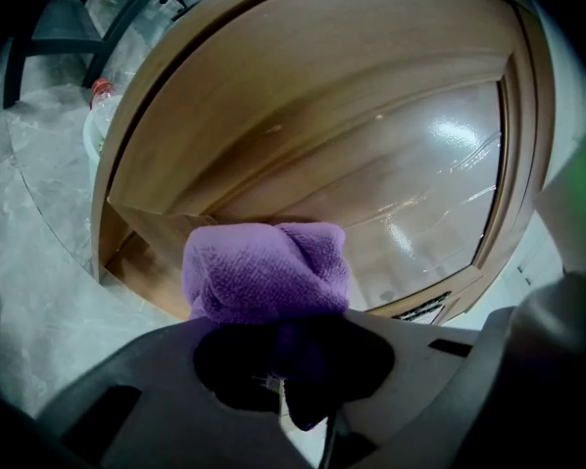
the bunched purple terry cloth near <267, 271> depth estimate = 7.7 centimetres
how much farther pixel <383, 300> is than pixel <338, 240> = 4.3 centimetres
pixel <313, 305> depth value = 8.0 centimetres
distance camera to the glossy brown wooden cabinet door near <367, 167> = 6.8 centimetres
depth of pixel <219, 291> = 7.2 centimetres
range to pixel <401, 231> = 7.6 centimetres
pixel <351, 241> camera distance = 10.0 centimetres
